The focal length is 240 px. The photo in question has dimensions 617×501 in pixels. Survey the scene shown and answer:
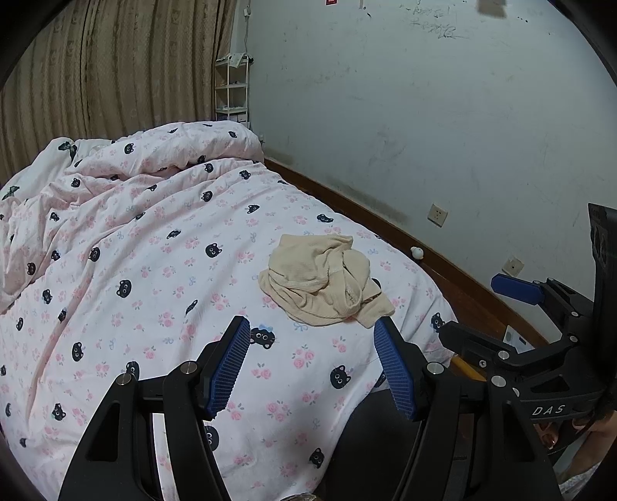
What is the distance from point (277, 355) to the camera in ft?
0.880

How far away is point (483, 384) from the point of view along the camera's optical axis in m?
0.063

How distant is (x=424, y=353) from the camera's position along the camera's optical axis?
347 mm

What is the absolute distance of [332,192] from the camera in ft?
4.606

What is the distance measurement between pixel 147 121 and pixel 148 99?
188 mm

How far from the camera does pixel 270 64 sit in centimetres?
120.5

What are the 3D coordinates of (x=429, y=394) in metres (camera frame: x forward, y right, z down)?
(0.065, 0.041, 0.046)

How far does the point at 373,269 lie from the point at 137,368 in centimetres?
38.3

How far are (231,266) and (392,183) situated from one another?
97.6 centimetres

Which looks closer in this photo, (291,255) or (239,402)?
(239,402)

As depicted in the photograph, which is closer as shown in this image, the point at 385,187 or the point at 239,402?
the point at 239,402

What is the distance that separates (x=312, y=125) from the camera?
1.267m

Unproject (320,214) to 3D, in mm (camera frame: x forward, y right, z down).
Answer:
(476, 23, -97)

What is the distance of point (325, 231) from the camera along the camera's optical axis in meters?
0.431

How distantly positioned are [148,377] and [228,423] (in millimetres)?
123

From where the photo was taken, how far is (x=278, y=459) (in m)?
0.209

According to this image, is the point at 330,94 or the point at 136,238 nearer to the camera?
the point at 136,238
